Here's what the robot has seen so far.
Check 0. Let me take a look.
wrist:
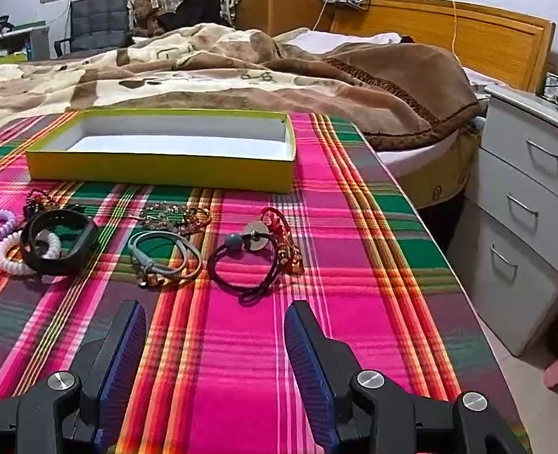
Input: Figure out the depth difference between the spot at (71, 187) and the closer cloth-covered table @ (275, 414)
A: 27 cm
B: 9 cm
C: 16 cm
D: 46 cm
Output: C
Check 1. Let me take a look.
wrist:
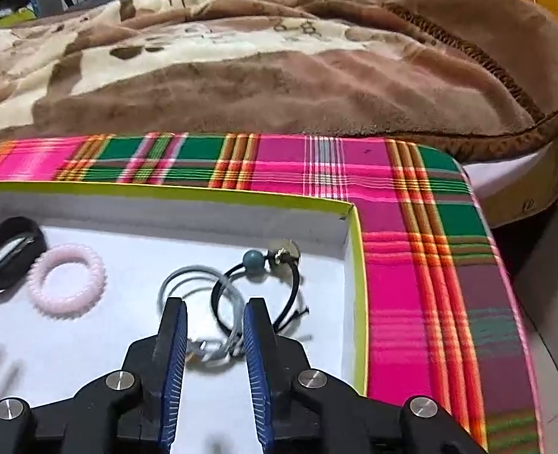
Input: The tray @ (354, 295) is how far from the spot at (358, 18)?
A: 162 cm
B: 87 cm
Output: B
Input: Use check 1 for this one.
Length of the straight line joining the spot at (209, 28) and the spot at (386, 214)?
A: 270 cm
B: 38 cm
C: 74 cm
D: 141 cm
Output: C
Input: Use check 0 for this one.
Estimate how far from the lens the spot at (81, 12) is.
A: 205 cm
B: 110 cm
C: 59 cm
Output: A
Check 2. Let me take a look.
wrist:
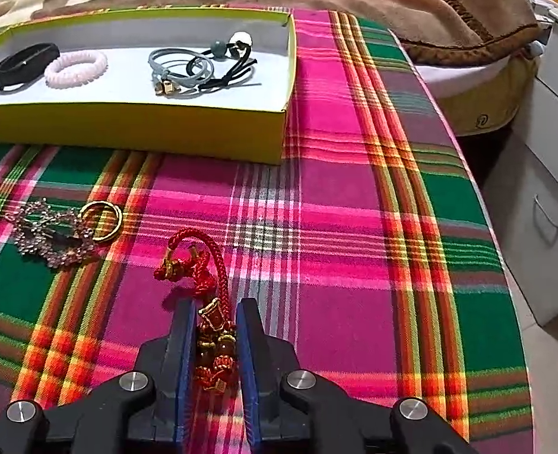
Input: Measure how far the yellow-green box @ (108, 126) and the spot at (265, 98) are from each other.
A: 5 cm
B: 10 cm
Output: B
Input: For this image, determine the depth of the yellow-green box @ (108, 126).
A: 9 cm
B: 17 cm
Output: B
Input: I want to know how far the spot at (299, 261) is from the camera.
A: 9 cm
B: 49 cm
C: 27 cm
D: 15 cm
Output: D
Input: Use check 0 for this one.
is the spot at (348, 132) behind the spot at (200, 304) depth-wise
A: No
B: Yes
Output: B
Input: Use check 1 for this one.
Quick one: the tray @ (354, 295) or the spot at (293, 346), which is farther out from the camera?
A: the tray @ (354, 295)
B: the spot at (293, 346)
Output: A
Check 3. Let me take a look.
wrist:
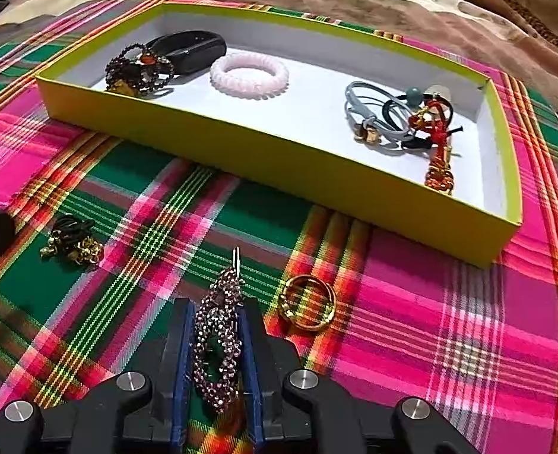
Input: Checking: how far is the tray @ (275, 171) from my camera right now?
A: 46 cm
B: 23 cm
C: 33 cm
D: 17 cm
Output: D
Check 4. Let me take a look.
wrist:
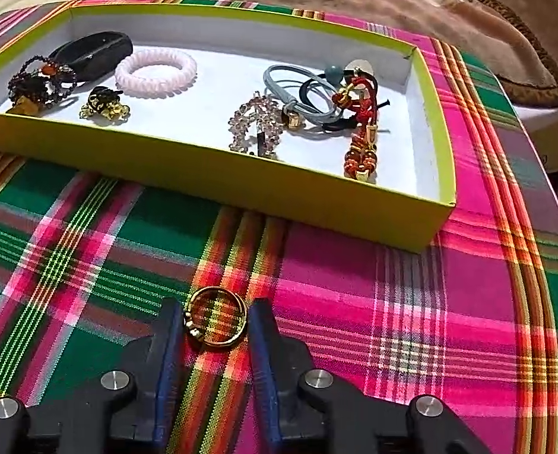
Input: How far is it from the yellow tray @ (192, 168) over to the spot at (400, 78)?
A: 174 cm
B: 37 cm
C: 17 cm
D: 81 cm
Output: C
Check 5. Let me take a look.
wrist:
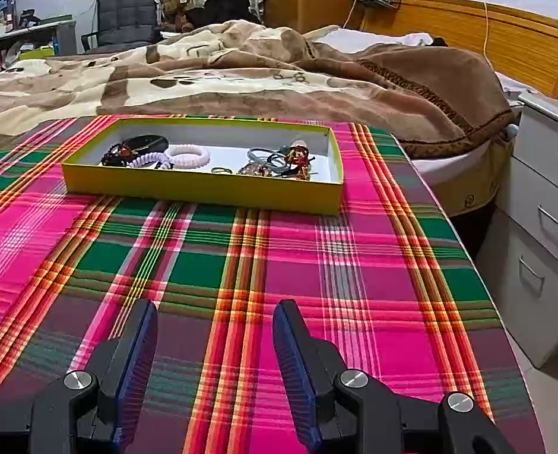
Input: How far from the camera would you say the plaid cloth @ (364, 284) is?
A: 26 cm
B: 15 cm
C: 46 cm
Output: A
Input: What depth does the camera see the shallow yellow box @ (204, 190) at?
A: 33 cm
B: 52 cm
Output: A
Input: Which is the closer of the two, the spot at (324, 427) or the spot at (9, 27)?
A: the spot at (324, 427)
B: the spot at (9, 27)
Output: A
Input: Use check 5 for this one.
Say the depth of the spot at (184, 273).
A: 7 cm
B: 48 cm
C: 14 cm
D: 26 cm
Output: D
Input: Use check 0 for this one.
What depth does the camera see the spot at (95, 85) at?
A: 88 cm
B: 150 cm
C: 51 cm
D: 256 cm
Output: A
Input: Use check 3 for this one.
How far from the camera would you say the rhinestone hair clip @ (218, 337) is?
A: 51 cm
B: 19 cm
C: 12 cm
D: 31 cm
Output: C
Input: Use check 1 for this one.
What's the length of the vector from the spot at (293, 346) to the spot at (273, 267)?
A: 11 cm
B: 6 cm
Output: A
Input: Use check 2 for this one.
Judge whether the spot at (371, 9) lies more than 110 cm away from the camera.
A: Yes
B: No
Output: B
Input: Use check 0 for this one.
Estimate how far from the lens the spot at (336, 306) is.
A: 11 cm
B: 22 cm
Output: B
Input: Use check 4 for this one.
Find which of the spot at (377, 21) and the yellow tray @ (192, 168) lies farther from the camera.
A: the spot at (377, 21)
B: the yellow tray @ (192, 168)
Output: A
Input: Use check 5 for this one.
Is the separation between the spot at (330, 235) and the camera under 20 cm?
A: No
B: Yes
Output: A
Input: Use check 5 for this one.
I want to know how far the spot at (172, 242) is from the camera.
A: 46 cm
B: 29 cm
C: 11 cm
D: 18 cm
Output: B
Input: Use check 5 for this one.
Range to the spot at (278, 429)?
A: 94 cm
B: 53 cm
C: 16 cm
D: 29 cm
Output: C
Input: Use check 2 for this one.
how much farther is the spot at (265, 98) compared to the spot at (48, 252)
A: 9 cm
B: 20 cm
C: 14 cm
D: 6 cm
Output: A
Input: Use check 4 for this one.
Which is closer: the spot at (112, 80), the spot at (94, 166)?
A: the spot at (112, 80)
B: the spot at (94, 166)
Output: B
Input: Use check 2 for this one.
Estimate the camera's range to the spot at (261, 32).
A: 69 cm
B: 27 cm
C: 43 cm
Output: B
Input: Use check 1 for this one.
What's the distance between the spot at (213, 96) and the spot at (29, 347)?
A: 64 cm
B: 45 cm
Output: B
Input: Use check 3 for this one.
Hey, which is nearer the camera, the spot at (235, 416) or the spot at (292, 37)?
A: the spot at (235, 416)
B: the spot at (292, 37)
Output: A
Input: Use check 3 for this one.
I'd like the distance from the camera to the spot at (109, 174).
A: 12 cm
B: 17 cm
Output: B
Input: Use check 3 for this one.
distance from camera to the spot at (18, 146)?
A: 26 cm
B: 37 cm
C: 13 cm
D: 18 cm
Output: D
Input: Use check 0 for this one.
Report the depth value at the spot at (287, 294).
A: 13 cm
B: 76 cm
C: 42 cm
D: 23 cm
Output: D
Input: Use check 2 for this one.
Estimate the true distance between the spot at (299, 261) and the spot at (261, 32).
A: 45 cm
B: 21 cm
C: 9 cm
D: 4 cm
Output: B
